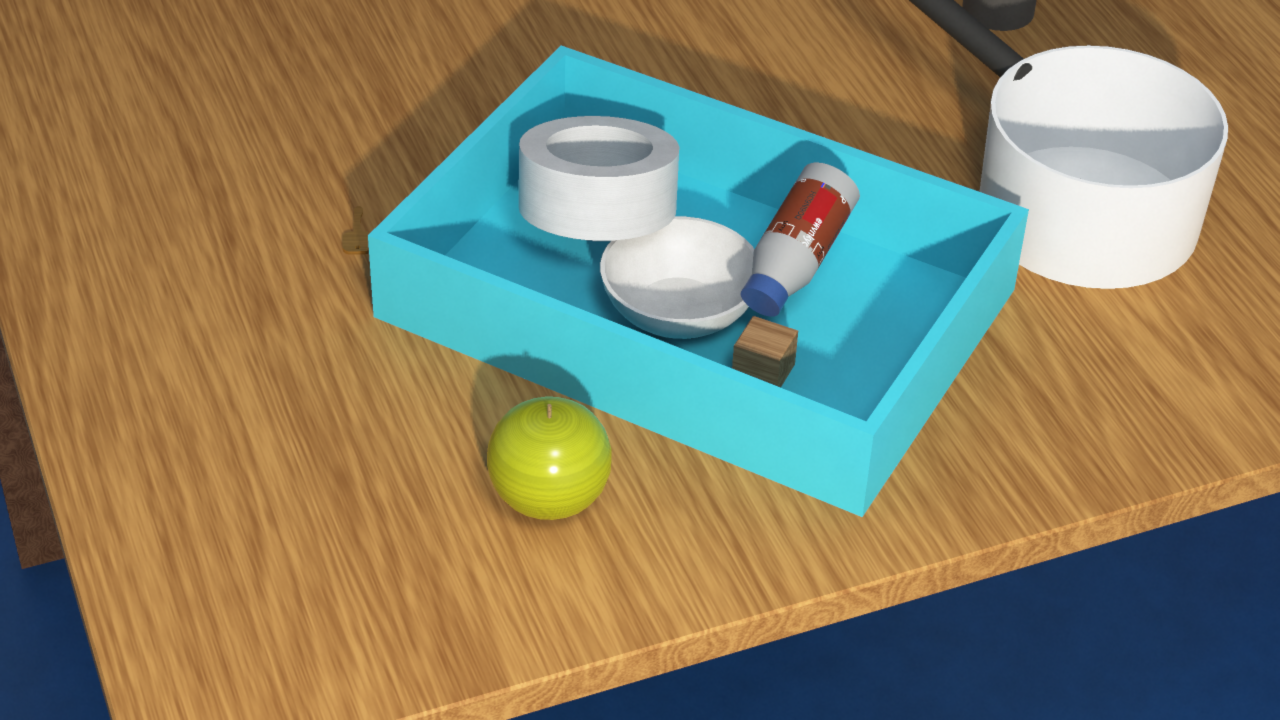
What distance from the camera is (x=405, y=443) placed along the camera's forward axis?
1.529 meters

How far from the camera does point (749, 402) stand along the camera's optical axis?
1479 mm

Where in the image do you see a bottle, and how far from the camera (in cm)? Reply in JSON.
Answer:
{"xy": [799, 236], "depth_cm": 156.6}

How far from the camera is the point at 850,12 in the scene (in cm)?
191.0

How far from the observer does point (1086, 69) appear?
1731 mm

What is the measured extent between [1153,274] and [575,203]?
1.397 feet

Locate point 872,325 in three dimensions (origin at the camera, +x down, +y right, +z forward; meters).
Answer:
(-0.024, 0.164, 1.623)

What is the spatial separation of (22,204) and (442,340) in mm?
351

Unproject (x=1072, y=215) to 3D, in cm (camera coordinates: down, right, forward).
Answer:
(-10.2, 30.6, 162.3)

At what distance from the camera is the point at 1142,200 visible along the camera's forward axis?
1606 mm

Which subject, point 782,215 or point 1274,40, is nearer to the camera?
point 782,215

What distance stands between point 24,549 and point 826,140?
1.342 m

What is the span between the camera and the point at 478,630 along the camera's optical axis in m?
1.413

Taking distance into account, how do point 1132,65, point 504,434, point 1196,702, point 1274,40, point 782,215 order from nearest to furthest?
1. point 504,434
2. point 782,215
3. point 1132,65
4. point 1274,40
5. point 1196,702

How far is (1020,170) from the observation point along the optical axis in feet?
5.349

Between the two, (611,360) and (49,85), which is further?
(49,85)

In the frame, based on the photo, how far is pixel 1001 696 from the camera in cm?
255.5

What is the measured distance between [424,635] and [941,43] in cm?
74.2
